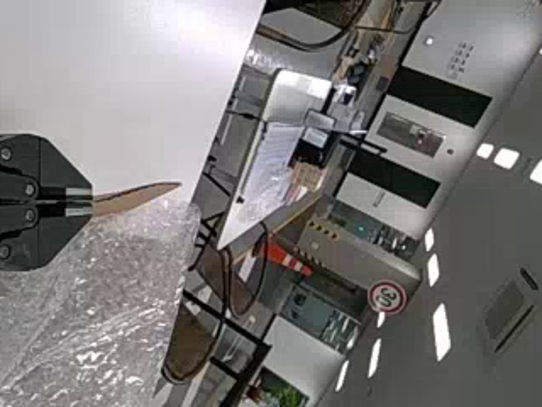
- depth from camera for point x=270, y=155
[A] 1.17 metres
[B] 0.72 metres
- [A] 1.17 metres
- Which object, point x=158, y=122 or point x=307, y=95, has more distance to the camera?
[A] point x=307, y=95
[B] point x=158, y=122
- [A] point x=307, y=95
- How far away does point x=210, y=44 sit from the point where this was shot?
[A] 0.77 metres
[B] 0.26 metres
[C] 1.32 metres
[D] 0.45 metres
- [D] 0.45 metres
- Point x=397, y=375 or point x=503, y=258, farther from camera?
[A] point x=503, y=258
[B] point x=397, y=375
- [B] point x=397, y=375
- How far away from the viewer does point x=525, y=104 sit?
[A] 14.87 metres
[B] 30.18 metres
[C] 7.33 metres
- [C] 7.33 metres
